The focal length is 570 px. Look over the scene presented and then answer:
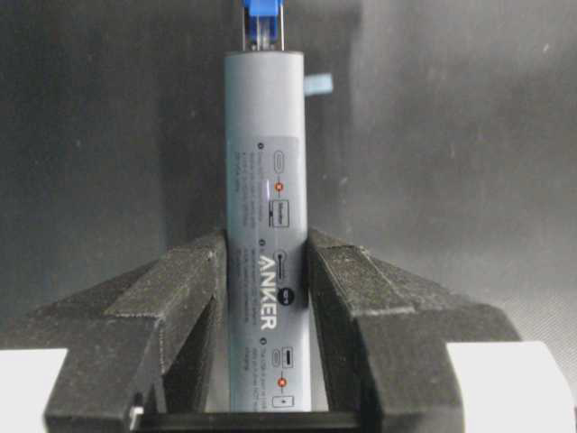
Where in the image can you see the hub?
[265, 180]

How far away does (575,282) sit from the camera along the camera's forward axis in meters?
0.176
